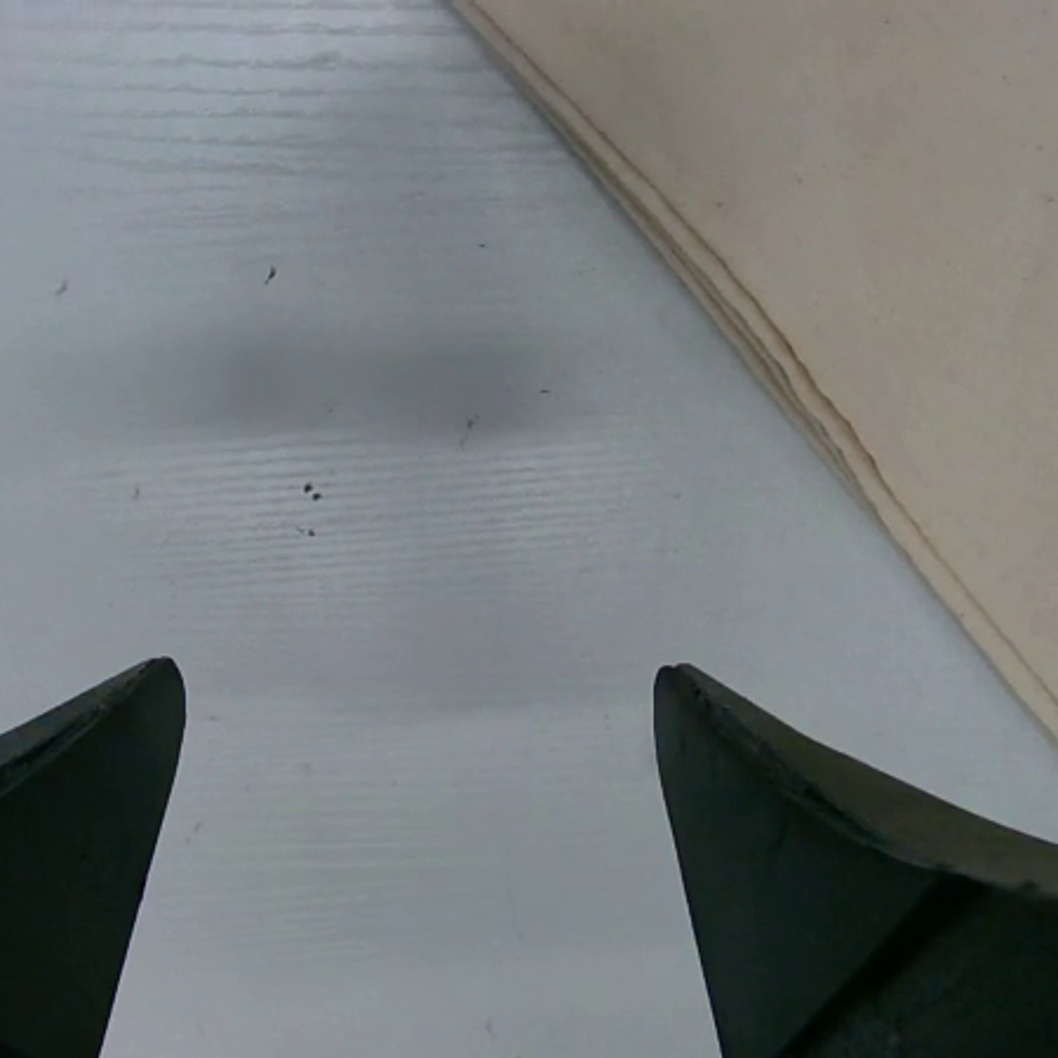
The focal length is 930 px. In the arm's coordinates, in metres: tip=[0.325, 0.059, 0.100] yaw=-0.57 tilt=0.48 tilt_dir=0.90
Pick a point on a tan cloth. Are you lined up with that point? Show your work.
Tan cloth: pixel (934, 205)
Where the gripper would land: (418, 508)
Error right in the image ≈ 0.114 m
Error up in the image ≈ 0.069 m
Image right, in the arm's axes = (cos(yaw), sin(yaw)) = (cos(-0.57), sin(-0.57)) = (0.842, -0.540)
Image up, in the arm's axes = (-sin(yaw), cos(yaw)) = (0.540, 0.842)
Move = error right × image right + error up × image up = 0.114 × (0.842, -0.540) + 0.069 × (0.540, 0.842) = (0.133, -0.003) m
New position = tip + move = (0.325, 0.059) + (0.133, -0.003) = (0.458, 0.056) m
Length of the move = √(0.133² + (-0.003)²) = 0.133 m
Lined up (within 0.02 m)? 0.133 ≥ 0.02, so no
